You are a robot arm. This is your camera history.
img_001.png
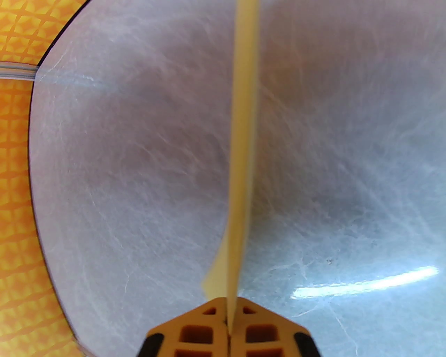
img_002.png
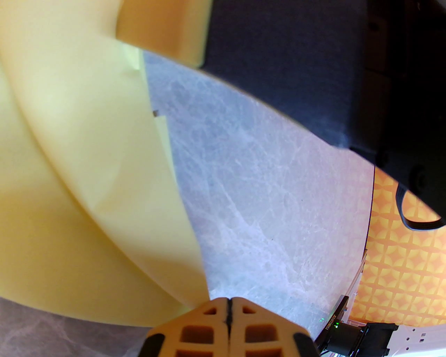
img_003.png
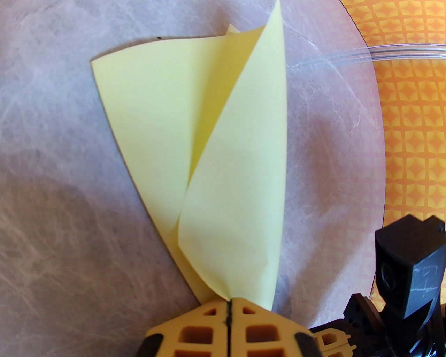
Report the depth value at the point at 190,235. 7.9 centimetres
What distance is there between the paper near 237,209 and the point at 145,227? 3.4 centimetres
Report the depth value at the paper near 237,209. 8.6 centimetres
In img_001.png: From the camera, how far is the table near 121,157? 21.3 centimetres
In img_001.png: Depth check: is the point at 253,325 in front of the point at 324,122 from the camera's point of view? yep
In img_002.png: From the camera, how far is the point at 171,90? 7.4 centimetres
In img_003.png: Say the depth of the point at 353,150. 22.8 centimetres
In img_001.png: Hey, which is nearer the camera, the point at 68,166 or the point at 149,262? the point at 149,262
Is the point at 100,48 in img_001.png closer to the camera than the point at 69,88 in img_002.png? nope
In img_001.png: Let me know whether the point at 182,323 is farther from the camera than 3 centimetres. yep
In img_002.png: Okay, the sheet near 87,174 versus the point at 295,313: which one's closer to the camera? the sheet near 87,174
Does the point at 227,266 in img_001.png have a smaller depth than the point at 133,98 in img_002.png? nope
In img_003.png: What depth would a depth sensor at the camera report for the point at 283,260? 12.9 centimetres
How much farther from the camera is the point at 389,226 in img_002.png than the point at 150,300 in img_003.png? 42.5 centimetres
